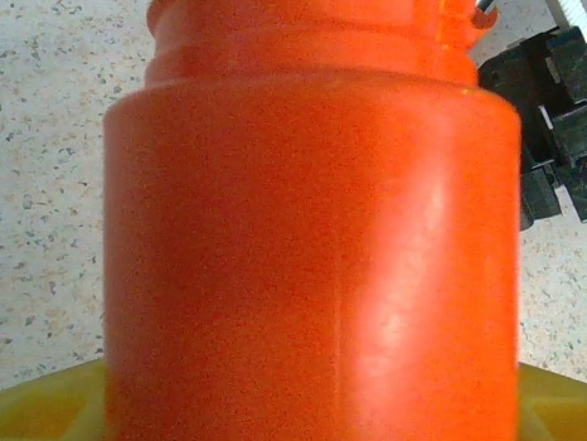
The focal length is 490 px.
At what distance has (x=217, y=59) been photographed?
0.168 feet

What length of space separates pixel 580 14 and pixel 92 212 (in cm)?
19.6

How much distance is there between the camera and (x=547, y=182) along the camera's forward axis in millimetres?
178

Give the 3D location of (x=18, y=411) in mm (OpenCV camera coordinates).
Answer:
(-37, 25, 67)

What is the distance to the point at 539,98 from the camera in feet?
0.552

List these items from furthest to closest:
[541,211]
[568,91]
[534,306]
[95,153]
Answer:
1. [534,306]
2. [95,153]
3. [541,211]
4. [568,91]

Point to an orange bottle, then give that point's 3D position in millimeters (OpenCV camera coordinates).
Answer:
[315,270], at (2, 5, 48)

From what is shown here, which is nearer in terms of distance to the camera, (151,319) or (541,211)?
(151,319)

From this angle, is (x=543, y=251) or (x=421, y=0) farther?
(x=543, y=251)

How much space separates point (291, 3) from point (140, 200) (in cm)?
2.6

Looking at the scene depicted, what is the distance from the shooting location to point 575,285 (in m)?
0.282

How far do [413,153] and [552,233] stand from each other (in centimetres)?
27.9

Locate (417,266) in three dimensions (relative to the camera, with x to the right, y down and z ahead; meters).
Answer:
(0.013, 0.005, 0.050)

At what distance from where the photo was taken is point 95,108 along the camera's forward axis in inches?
8.35

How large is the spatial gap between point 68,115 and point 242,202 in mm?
187

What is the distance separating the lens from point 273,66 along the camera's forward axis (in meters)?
0.049

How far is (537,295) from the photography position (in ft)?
0.881

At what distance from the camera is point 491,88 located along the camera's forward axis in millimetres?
175
